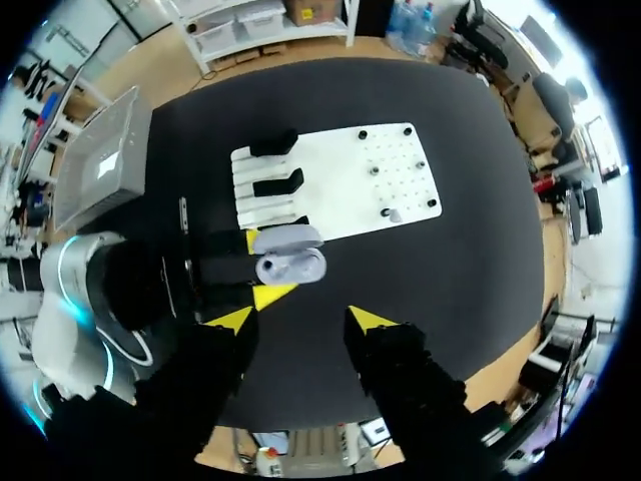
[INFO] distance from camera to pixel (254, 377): 27 cm.
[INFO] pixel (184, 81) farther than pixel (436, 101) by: 85 cm.
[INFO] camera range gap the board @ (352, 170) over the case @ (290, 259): 13 cm.
